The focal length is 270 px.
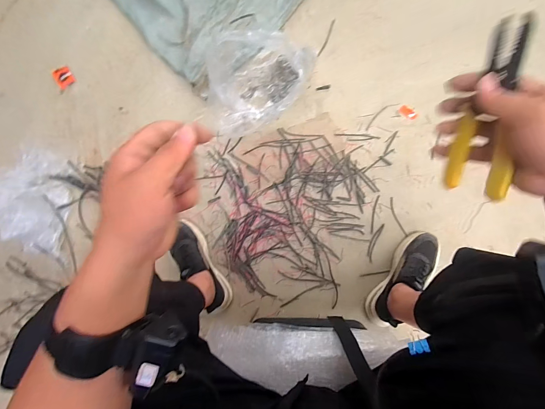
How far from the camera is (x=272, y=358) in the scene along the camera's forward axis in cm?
49.5

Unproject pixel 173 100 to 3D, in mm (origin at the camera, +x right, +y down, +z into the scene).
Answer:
(-291, -305, 804)

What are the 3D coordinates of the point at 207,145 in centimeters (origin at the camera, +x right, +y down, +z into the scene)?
(-18.5, -16.7, 78.2)

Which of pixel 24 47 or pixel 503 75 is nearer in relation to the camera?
pixel 503 75

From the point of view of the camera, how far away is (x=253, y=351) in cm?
50.3

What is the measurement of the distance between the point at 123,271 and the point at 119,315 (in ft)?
0.13

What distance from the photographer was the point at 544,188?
9.25 inches

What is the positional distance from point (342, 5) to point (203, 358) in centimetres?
97.2

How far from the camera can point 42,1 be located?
844 millimetres

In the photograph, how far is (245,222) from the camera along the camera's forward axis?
0.76 meters

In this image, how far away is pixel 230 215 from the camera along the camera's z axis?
0.76 meters

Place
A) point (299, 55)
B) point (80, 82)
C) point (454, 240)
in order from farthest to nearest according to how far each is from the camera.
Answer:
1. point (80, 82)
2. point (454, 240)
3. point (299, 55)

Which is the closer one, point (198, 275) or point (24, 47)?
point (198, 275)

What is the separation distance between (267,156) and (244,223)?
0.656ft

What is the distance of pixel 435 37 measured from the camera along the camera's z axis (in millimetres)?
797

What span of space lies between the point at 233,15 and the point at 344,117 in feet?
1.46

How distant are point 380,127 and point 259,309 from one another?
60.7 cm

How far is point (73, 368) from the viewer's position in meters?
0.21

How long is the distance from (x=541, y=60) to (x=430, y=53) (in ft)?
1.02

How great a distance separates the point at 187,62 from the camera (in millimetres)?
777

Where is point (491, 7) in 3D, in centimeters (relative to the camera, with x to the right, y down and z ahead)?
(61.2, -54.9, 76.4)

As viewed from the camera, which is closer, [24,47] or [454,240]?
[454,240]

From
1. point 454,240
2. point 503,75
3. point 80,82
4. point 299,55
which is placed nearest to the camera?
point 503,75
